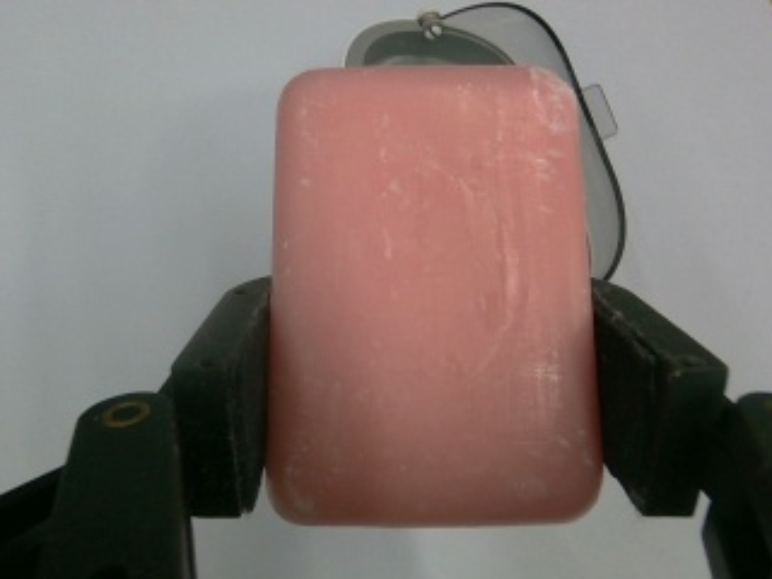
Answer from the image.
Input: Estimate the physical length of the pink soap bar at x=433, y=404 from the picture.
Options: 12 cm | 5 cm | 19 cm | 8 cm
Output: 8 cm
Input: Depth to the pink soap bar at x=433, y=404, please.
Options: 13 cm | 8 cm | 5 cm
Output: 8 cm
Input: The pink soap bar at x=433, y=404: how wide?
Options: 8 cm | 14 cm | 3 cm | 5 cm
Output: 5 cm
